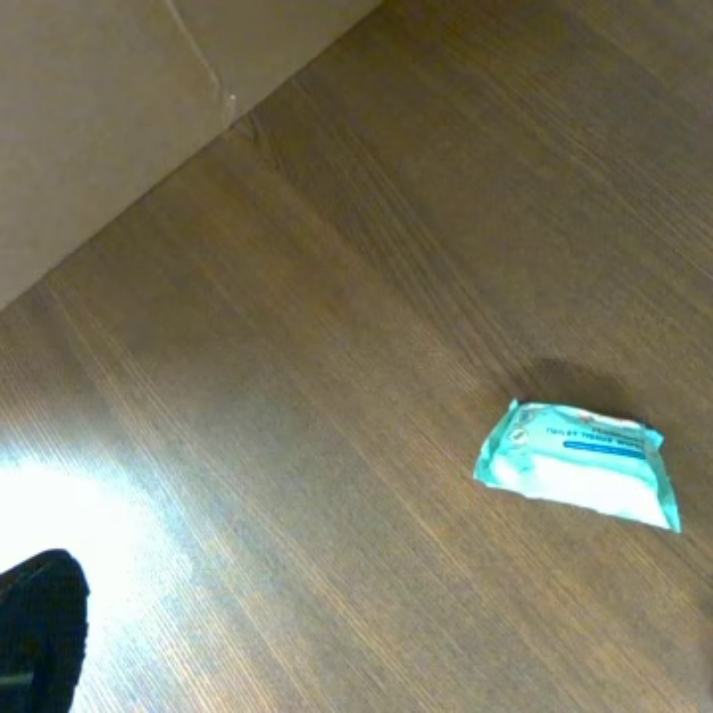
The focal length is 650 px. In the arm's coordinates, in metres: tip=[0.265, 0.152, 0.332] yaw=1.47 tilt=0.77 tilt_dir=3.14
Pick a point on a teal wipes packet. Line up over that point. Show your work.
Teal wipes packet: at (573, 456)
Going straight down, the gripper lands at: (490, 570)
Offset right in the image ≈ 0.052 m
Offset up in the image ≈ 0.067 m
Image right, in the arm's axes = (cos(yaw), sin(yaw)) = (cos(1.47), sin(1.47)) = (0.101, 0.995)
Image up, in the arm's axes = (-sin(yaw), cos(yaw)) = (-0.995, 0.101)
Move = offset right × image right + offset up × image up = 0.052 × (0.101, 0.995) + 0.067 × (-0.995, 0.101) = (-0.061, 0.059) m
New position = tip + move = (0.265, 0.152) + (-0.061, 0.059) = (0.204, 0.211) m
Distance to move = √((-0.061)² + 0.059²) = 0.085 m
Lined up before moving (within 0.02 m)? 0.085 ≥ 0.02, so no
